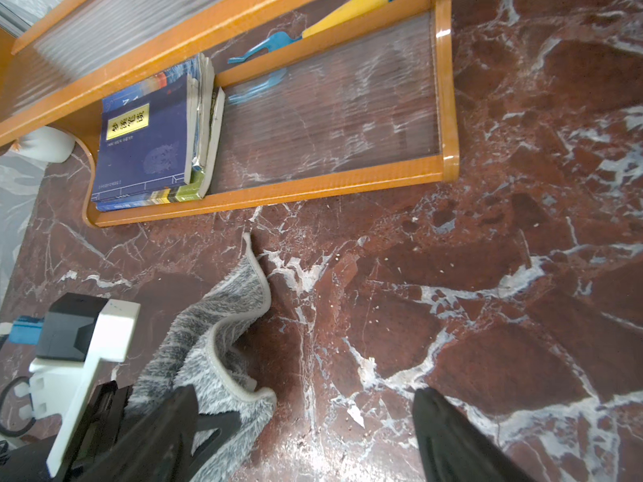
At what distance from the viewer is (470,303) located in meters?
0.218

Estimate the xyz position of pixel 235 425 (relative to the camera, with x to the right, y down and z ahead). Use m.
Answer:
(-0.069, 0.136, 0.208)

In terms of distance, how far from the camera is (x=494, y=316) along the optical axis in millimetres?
210

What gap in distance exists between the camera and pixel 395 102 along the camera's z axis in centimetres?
28.1

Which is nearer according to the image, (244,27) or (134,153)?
(244,27)

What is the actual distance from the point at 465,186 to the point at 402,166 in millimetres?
55

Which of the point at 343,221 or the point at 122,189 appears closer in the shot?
the point at 343,221

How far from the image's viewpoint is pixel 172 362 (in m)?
0.212

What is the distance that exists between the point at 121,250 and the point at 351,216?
14.14 inches

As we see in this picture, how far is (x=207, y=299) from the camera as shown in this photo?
0.273 m

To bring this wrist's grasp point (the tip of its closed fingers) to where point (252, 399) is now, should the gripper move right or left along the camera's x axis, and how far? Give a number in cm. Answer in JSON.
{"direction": "left", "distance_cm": 5.0}

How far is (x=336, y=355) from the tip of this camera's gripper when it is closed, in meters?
0.157

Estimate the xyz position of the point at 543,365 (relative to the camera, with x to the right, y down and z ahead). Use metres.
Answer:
(0.150, 0.079, 0.194)

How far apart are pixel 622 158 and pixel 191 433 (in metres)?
0.304

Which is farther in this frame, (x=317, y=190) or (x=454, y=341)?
(x=317, y=190)

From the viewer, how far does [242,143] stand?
34.8 cm

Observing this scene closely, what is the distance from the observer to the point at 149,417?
72mm

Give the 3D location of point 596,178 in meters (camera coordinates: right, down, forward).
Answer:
(0.196, -0.042, 0.208)

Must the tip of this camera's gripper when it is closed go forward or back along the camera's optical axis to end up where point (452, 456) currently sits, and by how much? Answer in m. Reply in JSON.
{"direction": "back", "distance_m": 0.017}

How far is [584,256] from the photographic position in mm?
200

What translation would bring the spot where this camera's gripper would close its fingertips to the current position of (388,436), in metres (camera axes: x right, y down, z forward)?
(0.058, 0.092, 0.120)

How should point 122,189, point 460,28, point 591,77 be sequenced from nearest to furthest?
point 591,77
point 460,28
point 122,189

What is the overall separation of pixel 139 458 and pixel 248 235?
25.8 centimetres

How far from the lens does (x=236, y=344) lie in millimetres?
283

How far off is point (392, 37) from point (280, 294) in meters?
0.285

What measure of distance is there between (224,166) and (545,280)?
344mm

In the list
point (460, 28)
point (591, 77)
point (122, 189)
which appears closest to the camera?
point (591, 77)
